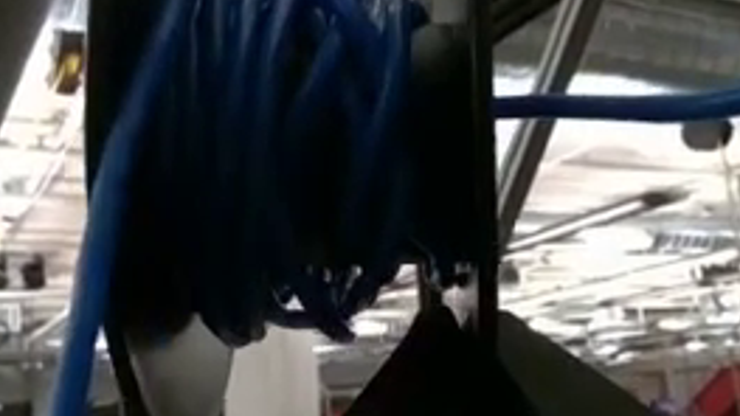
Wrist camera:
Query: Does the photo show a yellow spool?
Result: no
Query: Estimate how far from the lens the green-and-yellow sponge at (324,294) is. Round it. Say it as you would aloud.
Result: green-and-yellow sponge not visible
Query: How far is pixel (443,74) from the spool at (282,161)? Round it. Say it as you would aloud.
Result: two centimetres
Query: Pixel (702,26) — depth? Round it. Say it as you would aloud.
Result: three hundred forty-two centimetres
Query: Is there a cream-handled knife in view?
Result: no
